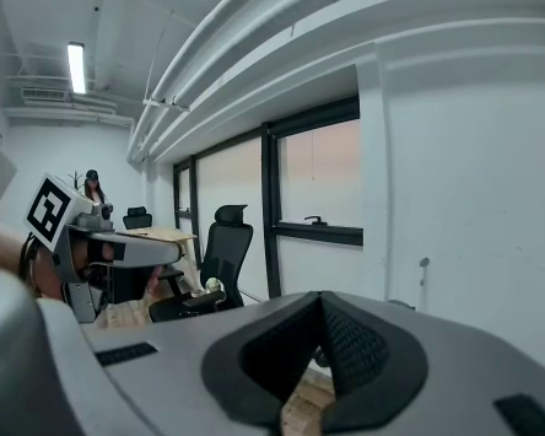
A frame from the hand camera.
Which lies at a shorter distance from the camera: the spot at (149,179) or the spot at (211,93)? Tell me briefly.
The spot at (211,93).
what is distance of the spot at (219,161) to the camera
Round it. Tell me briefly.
Somewhere near 89 in.
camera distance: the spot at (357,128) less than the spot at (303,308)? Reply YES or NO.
NO
